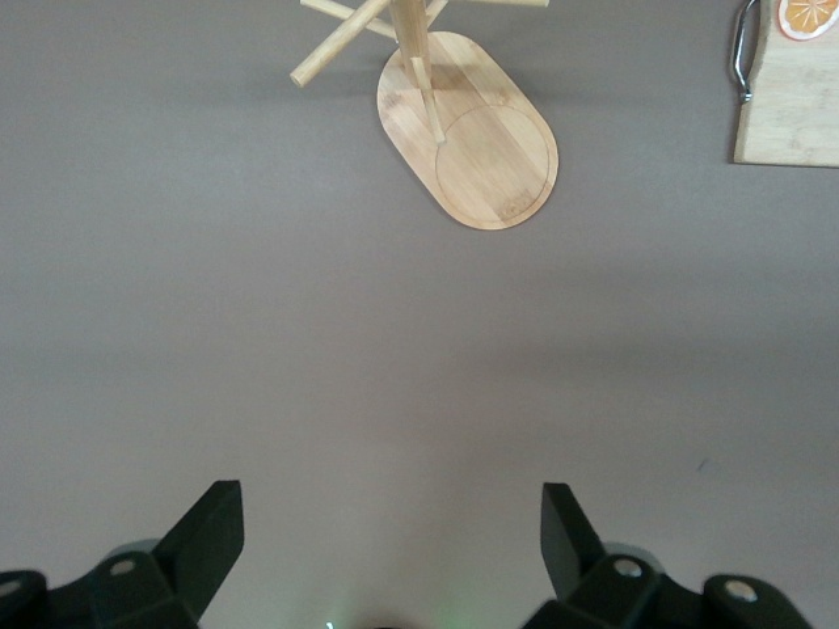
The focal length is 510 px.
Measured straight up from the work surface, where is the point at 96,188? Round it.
0 centimeters
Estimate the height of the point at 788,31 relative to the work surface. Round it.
2 centimeters
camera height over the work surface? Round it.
57 centimeters
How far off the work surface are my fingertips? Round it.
42 centimeters
